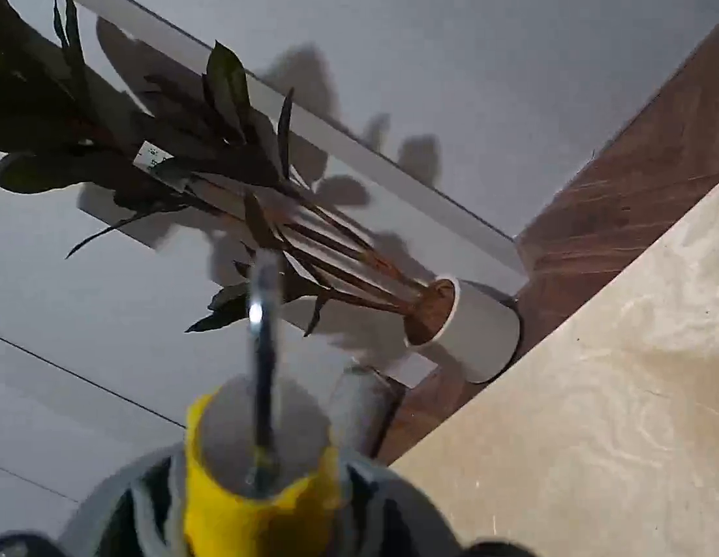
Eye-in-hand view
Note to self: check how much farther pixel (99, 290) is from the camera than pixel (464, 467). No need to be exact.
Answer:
1.5 m
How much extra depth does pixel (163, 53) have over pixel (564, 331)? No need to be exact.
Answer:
0.9 m
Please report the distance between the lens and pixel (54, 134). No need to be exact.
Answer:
1.2 m
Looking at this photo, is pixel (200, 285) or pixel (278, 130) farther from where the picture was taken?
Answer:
pixel (200, 285)
